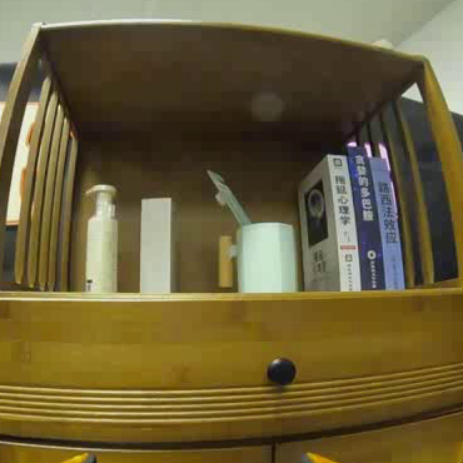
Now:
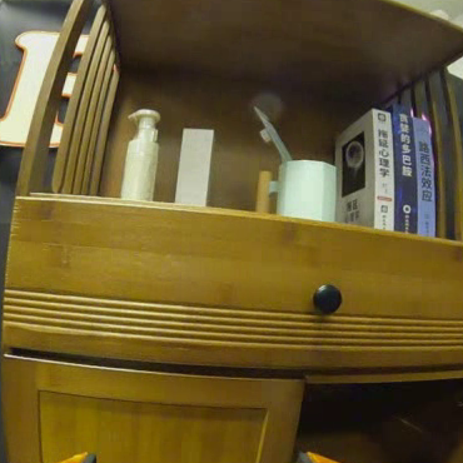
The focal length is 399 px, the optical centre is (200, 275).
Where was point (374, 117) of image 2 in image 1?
[330, 163]
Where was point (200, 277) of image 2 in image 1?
[155, 361]
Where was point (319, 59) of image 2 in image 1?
[269, 108]
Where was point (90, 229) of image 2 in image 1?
[48, 325]
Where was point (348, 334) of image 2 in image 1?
[308, 400]
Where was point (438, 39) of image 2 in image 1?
[385, 70]
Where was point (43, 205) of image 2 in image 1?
[1, 305]
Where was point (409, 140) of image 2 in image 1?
[368, 182]
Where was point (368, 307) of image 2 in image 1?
[325, 372]
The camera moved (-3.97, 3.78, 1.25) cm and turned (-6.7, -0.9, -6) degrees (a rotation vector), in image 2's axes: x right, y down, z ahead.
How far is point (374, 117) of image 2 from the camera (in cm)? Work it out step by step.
Same point in image 1: (330, 163)
Lens distortion: too large to triangulate
Depth by eye ≈ 52.1 cm
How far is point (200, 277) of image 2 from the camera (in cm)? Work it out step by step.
Same point in image 1: (155, 361)
Lens distortion: too large to triangulate
Depth by eye ≈ 32.3 cm
